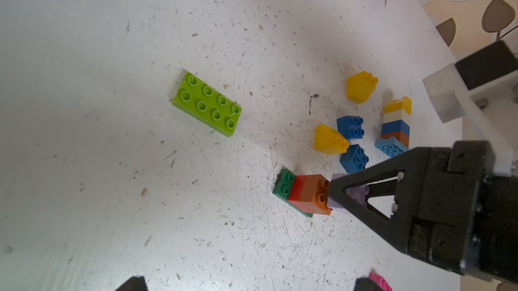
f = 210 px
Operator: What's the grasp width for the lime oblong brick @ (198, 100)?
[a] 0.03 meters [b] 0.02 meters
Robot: a
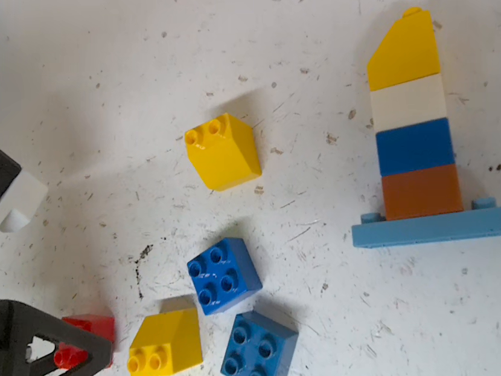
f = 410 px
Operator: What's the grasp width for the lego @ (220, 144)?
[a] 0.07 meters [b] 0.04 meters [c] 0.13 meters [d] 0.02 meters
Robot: b
